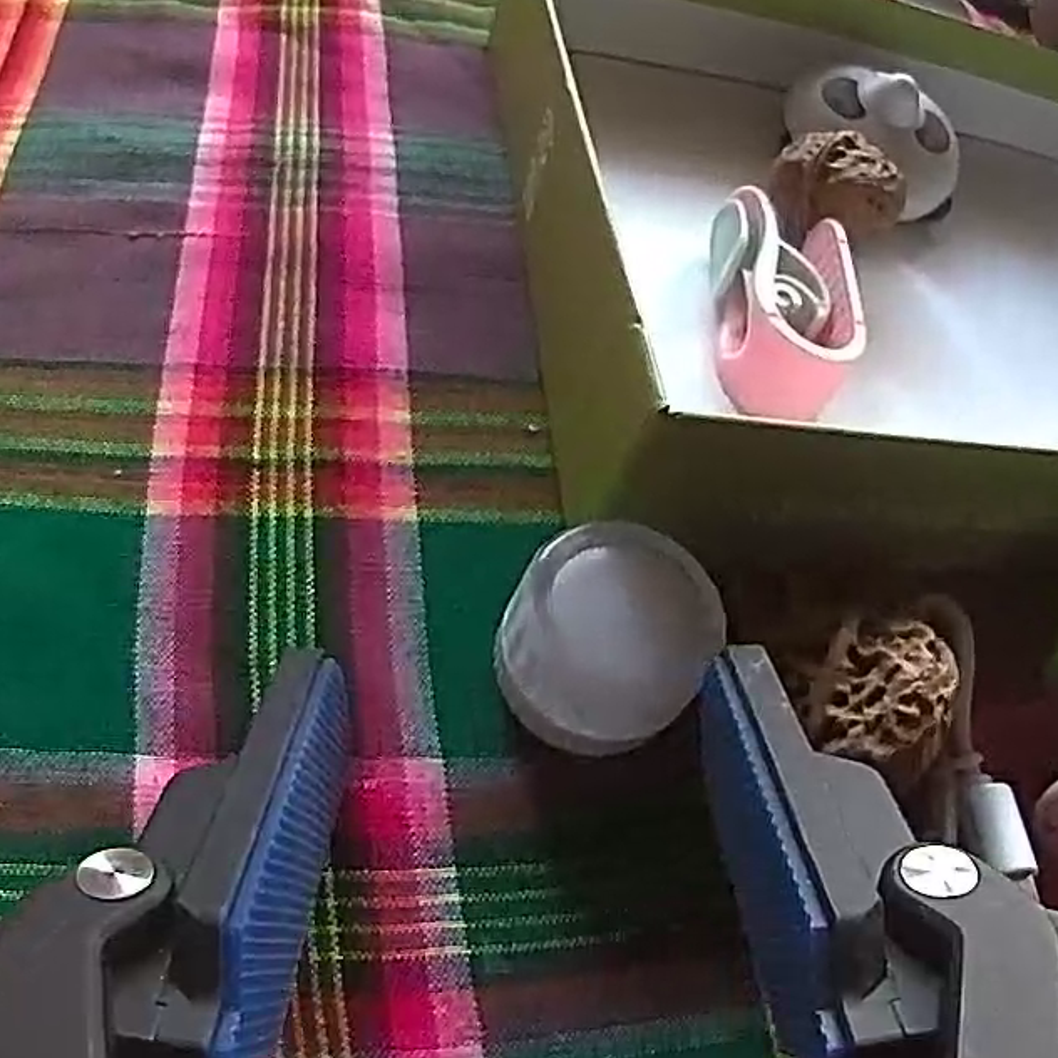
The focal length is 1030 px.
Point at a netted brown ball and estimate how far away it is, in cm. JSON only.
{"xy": [888, 677], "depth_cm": 11.9}
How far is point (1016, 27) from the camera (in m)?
0.36
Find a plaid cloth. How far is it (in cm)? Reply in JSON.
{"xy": [22, 280], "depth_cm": 15.7}
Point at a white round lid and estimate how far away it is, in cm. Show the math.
Location: (611, 640)
Edges: (547, 745), (664, 536)
Apparent size = sqrt((664 - 547)^2 + (745 - 536)^2) = 240 px
Actual size: about 3.0 cm
Distance from the camera = focal length * actual size / apparent size = 1030 * 3.0 / 240 = 12.9 cm
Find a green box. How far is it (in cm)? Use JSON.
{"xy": [583, 280], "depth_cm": 15.4}
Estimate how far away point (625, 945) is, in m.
0.12
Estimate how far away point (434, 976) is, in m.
0.11
